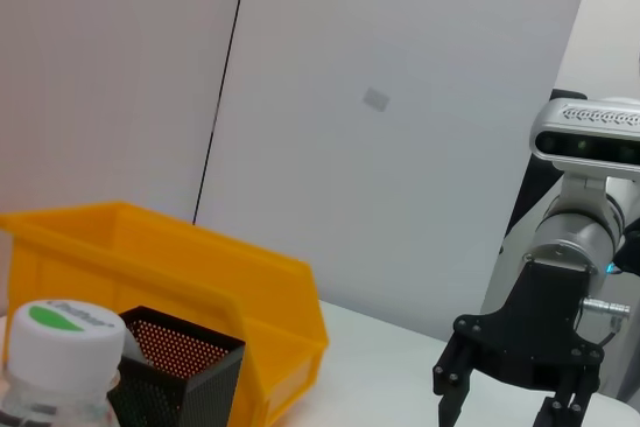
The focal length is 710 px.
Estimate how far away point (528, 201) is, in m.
2.27
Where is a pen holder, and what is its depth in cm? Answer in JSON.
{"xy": [171, 401], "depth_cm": 35.5}
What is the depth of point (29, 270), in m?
0.50
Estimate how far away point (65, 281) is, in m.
0.49
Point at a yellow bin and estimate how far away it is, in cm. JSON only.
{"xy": [114, 256], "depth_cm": 47.3}
